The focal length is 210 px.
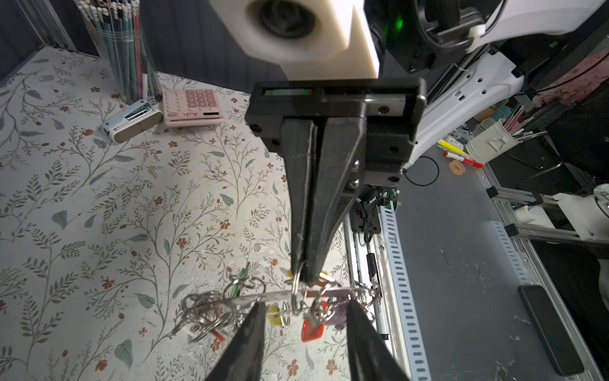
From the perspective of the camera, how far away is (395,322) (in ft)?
1.336

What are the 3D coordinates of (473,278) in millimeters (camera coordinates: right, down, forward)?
(401, 195, 507)

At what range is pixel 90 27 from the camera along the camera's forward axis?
36.1 centimetres

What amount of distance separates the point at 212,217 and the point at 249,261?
0.106 m

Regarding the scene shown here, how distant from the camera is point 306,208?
111 millimetres

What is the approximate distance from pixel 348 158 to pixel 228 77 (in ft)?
2.090

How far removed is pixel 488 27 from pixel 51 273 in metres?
0.598

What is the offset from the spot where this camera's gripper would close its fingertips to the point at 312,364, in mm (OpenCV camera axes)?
(14, 208, 248)

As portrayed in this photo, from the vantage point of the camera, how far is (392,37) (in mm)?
182

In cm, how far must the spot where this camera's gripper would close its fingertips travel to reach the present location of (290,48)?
10.0

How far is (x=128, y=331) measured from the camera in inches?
11.84

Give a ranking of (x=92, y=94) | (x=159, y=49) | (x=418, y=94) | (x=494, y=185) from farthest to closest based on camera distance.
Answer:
(x=494, y=185), (x=159, y=49), (x=92, y=94), (x=418, y=94)

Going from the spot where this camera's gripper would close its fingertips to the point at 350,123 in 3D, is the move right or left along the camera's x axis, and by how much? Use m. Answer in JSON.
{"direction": "right", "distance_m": 0.024}

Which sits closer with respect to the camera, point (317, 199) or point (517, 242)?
point (317, 199)

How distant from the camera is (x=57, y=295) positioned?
299 millimetres

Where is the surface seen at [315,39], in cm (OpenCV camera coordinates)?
(0.4, -4.7, 7.2)

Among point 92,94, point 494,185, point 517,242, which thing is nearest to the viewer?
point 92,94

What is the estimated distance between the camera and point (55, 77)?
461mm

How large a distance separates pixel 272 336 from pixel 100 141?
474 mm

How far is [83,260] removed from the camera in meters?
0.326

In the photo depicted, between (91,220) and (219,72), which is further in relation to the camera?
(219,72)

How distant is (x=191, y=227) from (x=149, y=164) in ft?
0.506

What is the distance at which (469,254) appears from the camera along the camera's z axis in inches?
21.20

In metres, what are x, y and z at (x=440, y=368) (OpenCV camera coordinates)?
(0.249, 0.305, 0.390)

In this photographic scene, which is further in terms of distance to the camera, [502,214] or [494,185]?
[494,185]

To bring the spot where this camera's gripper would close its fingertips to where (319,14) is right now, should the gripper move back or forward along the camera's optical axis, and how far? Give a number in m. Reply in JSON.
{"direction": "back", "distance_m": 0.032}

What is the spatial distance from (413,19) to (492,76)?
0.827ft
